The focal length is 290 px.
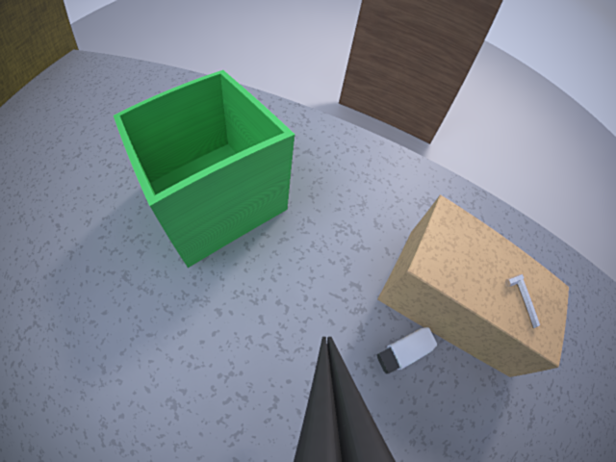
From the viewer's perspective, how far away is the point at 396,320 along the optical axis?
210 mm

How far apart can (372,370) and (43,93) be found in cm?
62.8

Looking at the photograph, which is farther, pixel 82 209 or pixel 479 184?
pixel 479 184

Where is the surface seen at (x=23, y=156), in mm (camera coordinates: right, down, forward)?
(-385, -101, 250)

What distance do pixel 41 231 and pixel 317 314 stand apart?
28.1cm

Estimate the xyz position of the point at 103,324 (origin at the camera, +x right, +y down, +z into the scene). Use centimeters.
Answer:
(-15.9, 7.3, 17.9)

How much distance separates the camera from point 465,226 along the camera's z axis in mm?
189

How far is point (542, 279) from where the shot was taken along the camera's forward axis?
0.573ft

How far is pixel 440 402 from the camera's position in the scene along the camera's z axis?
0.587 feet

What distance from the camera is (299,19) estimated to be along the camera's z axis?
219.1 cm

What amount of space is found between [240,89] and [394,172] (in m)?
0.173

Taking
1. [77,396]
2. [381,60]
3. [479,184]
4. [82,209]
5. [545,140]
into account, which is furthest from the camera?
[545,140]

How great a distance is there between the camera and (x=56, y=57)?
14.72 inches

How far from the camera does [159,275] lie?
206 millimetres

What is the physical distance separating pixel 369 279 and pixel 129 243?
0.664 ft

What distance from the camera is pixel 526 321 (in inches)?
6.14
